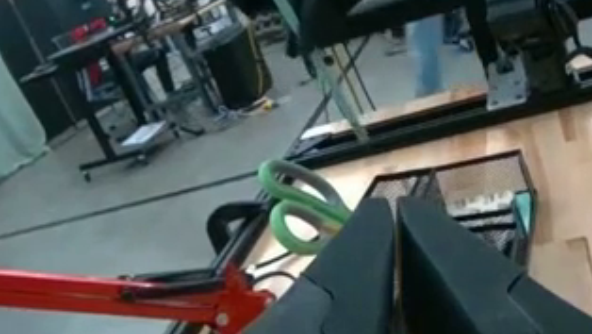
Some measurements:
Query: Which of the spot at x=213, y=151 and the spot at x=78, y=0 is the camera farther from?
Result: The spot at x=78, y=0
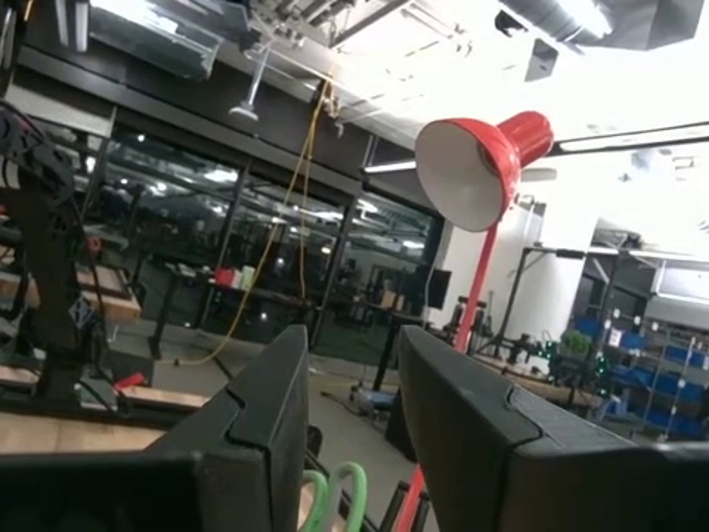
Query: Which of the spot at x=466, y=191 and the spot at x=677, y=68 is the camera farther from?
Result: The spot at x=677, y=68
